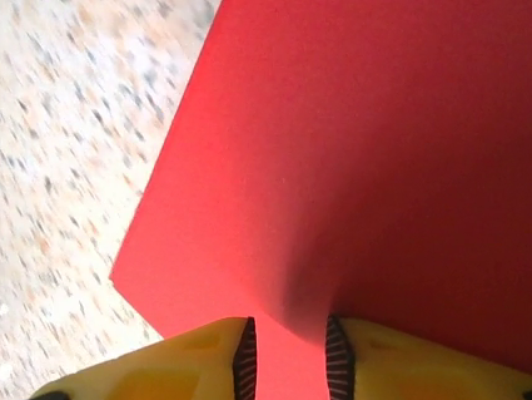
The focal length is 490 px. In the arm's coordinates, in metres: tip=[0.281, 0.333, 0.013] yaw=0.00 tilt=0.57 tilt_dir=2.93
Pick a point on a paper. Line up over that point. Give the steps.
Paper: pixel (447, 78)
Where the gripper would land: (304, 327)
Offset right in the picture ≈ 0.023 m
Offset up in the picture ≈ 0.052 m
Picture right, in the arm's axes = (cos(yaw), sin(yaw)) = (cos(0.00), sin(0.00)) = (1.000, 0.000)
Picture up, in the arm's axes = (-sin(yaw), cos(yaw)) = (0.000, 1.000)
Move = offset right × picture right + offset up × picture up = 0.023 × (1.000, 0.000) + 0.052 × (0.000, 1.000) = (0.023, 0.052) m
New position = tip + move = (0.281, 0.333) + (0.023, 0.052) = (0.304, 0.385) m
Length of the move = √(0.023² + 0.052²) = 0.057 m
Lined up to begin with (within 0.02 m)? 0.057 ≥ 0.02, so no
